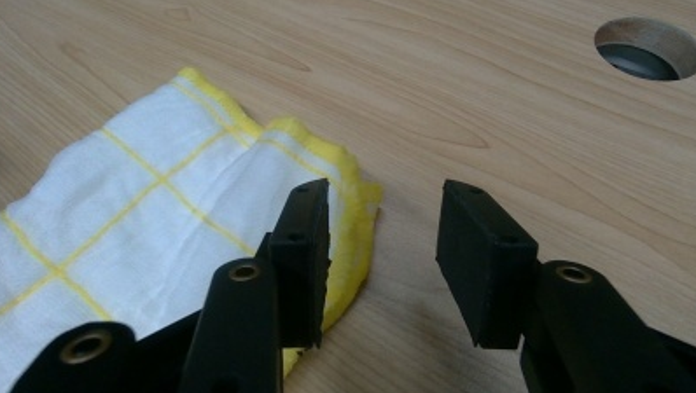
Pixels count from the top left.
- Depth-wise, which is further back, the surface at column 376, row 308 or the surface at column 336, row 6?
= surface at column 336, row 6
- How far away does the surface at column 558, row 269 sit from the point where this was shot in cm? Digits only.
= 6.9
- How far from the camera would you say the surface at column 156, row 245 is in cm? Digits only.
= 14.9
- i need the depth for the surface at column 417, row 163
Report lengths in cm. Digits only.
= 16.5
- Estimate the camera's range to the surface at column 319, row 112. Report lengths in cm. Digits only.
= 18.4
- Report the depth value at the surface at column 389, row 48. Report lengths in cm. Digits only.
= 20.5
